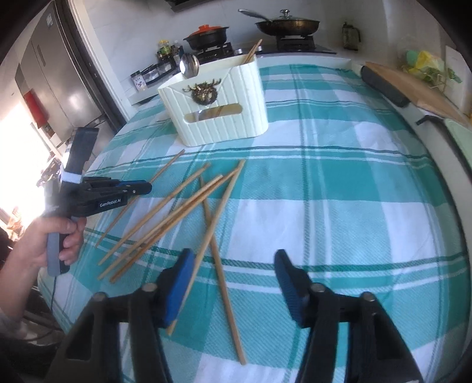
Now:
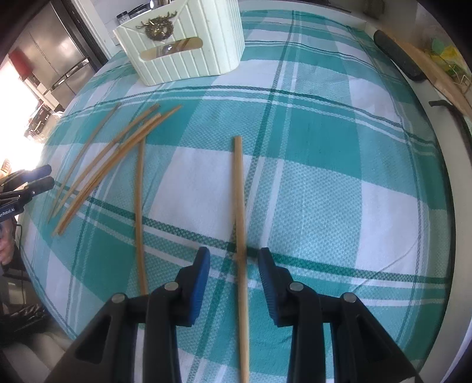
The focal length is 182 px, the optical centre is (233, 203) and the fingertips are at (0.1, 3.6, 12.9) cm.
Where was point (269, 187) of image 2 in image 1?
[322, 220]
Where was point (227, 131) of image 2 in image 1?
[279, 184]
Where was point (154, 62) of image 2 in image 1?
[197, 125]
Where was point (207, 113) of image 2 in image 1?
[257, 170]
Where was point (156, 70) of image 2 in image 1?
[199, 132]
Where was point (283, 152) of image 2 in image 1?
[324, 194]
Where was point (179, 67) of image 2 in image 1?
[220, 130]
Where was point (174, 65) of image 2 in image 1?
[216, 128]
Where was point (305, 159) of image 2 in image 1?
[340, 196]
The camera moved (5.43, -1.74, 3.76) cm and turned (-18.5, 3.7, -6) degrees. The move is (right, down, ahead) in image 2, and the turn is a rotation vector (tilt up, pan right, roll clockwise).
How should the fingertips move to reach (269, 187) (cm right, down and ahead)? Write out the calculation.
Match in image 1: (322, 220)
Lens distortion: too large to triangulate
Estimated depth ≈ 13.9 cm
Right of the camera = (x - centre x) · depth / focal length = (269 - 233) · 13.9 / 182 = 2.7 cm
Down from the camera = (y - centre y) · depth / focal length = (187 - 203) · 13.9 / 182 = -1.2 cm
Offset = (right, down, depth) - fingertips = (2.7, -1.2, 13.9) - (0.1, 3.6, 12.9) = (2.6, -4.8, 1.0) cm
Between the fingers? no
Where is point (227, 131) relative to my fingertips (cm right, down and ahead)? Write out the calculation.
Match in image 1: (279, 184)
Lens distortion: small
Corrected for the turn = (279, 184) rotated by (18.5, -3.7, 6) degrees = (275, 126)
Shift in x = 275 - 227 = 48 px
Pixels from centre = 275 - 233 = 42 px
Depth = (focal length · move right - pixels from centre · move ahead) / shift = (182 · 5.43 - 42 · 3.76) / 48 = (988.26 - 157.92) / 48 = 830.34 / 48 = 17.3 cm
Right of the camera ≈ -0.6 cm
Down from the camera ≈ -7.3 cm
Offset = (right, down, depth) - fingertips = (-0.6, -7.3, 17.3) - (0.1, 3.6, 12.9) = (-0.7, -10.9, 4.4) cm
Between the fingers? no
